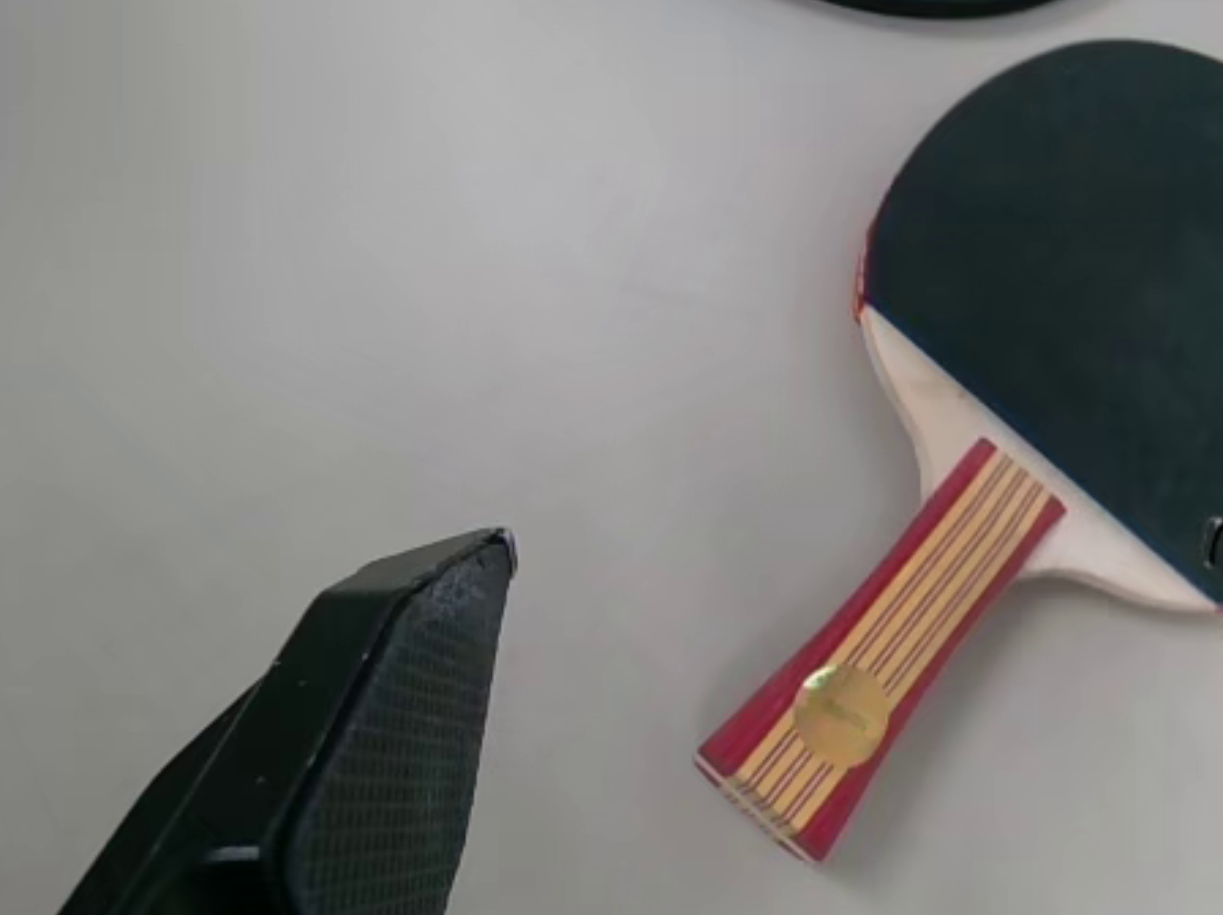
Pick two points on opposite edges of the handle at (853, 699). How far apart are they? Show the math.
Real size ~ 10.0 cm
Edges: (751, 816), (1039, 489)
Size in pixels = sqrt((1039 - 751)**2 + (816 - 489)**2) = 436 px
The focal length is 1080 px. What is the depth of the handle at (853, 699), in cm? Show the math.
Depth = focal length * real size / size in pixels = 1080 * 10.0 / 436 = 24.8 cm
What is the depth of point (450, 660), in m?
0.087
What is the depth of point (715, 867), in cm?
22.4
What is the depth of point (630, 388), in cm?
25.6
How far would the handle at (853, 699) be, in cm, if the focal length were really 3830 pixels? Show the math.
Depth = focal length * real size / size in pixels = 3830 * 10.0 / 436 = 87.8 cm
